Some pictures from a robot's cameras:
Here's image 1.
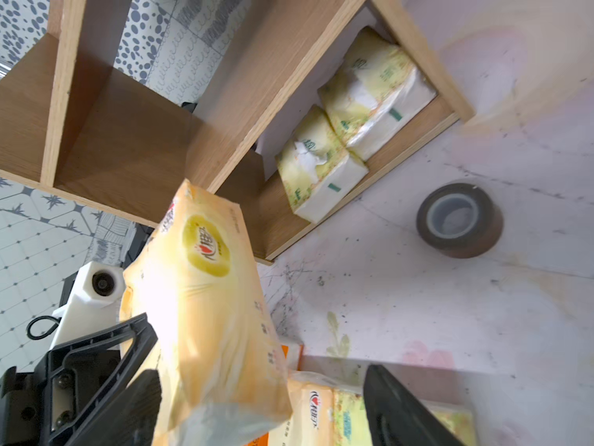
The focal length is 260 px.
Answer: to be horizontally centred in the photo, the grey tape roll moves left.
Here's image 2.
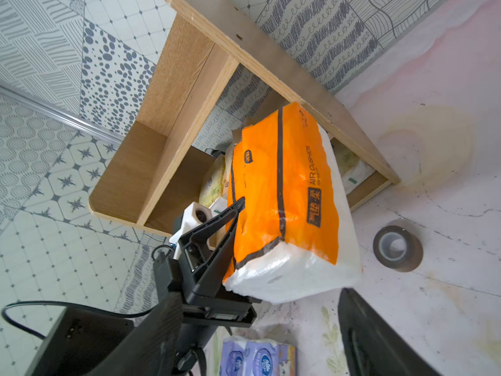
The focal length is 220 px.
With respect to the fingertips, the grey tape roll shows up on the right side of the frame.
